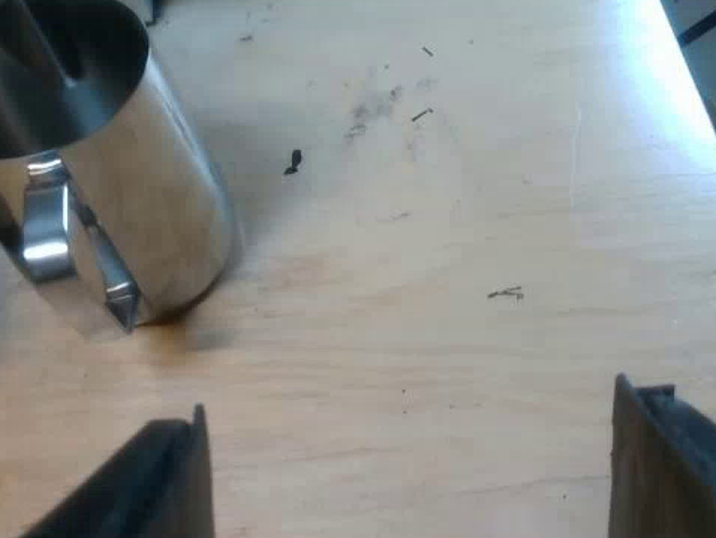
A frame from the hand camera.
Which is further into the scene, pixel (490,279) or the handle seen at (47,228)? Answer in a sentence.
Between the handle seen at (47,228) and pixel (490,279), the one that lies farther from the camera is pixel (490,279).

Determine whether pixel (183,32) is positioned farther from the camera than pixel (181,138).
Yes.

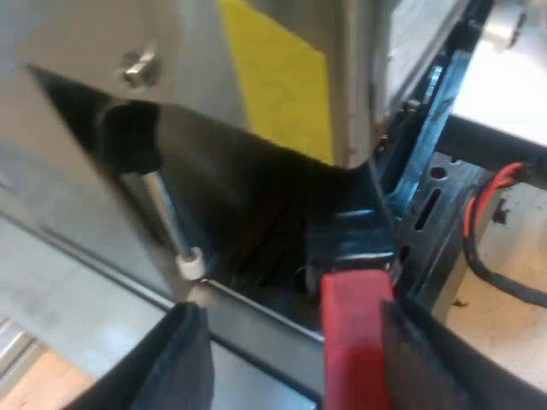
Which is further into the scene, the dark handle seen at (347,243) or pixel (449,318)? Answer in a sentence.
Between pixel (449,318) and the dark handle seen at (347,243), the one that lies farther from the camera is pixel (449,318).

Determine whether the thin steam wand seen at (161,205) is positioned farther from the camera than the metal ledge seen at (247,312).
No.

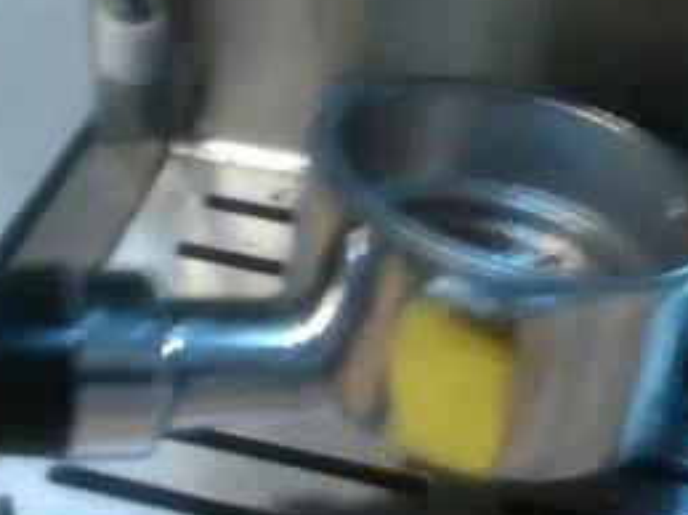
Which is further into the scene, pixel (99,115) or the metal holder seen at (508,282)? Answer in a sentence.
Between the metal holder seen at (508,282) and pixel (99,115), the one that lies farther from the camera is pixel (99,115).

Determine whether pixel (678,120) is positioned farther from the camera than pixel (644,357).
Yes.

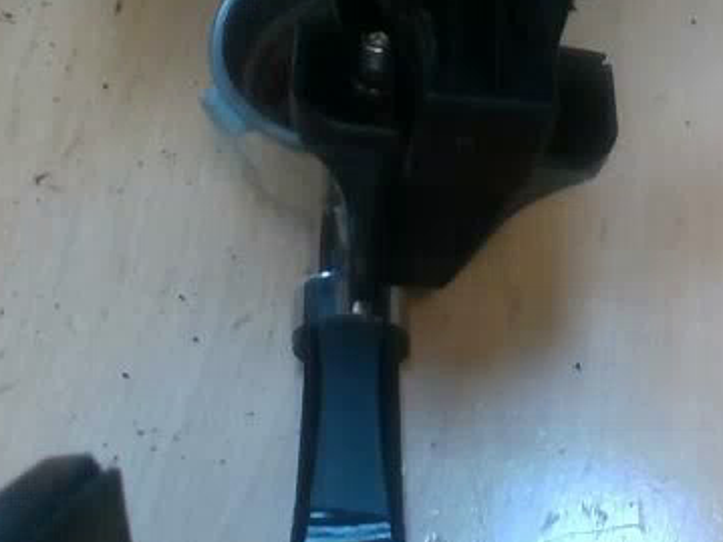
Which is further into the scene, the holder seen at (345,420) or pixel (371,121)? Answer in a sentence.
Between pixel (371,121) and the holder seen at (345,420), the one that lies farther from the camera is the holder seen at (345,420).

